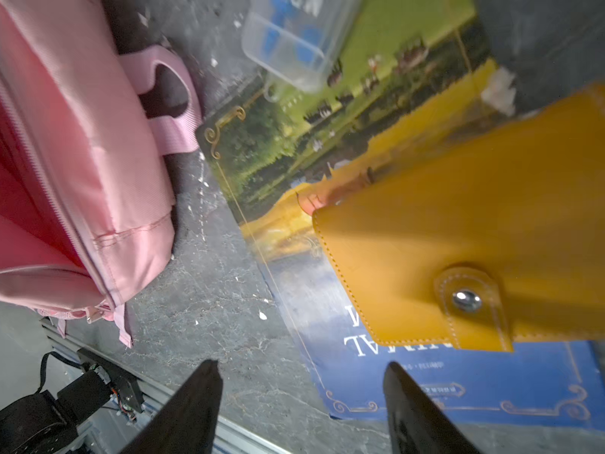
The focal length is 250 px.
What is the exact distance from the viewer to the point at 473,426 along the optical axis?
0.510ft

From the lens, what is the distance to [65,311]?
20.9 cm

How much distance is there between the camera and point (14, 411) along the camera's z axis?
367 mm

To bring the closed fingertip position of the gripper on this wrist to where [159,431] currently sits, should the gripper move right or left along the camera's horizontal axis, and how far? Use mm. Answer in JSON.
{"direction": "left", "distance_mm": 34}

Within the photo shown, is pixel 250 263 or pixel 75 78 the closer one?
pixel 75 78

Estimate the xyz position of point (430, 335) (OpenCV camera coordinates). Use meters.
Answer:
(0.060, 0.047, 0.119)

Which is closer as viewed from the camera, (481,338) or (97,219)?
(481,338)

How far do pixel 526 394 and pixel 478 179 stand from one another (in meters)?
0.107

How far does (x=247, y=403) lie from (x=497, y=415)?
0.755 ft

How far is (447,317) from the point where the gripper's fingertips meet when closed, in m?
0.066

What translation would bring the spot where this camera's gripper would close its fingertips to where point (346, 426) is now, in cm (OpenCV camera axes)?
(3.7, 10.3, 11.5)

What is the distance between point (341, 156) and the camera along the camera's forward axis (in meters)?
0.129

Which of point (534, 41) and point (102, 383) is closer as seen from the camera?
point (534, 41)

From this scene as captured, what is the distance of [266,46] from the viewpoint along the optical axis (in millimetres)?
112

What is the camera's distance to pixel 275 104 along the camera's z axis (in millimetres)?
135

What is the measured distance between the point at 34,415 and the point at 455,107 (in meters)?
0.607

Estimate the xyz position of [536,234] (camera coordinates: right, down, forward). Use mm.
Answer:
(79, 2, 86)

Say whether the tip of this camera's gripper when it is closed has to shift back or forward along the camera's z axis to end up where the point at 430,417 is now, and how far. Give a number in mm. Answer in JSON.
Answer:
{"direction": "back", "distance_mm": 28}

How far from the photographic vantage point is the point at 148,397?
1.355 feet

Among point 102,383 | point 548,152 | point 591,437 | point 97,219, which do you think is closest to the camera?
point 548,152

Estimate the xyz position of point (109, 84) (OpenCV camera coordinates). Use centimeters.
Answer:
(-12.1, -8.4, 15.9)

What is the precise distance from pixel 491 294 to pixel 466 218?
28mm

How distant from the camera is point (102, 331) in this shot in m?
0.421

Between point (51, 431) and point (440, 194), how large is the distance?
576mm

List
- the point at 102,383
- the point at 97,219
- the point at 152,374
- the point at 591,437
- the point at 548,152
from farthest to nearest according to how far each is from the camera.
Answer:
1. the point at 102,383
2. the point at 152,374
3. the point at 97,219
4. the point at 591,437
5. the point at 548,152

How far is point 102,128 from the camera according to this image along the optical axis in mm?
156

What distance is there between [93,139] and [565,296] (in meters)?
0.239
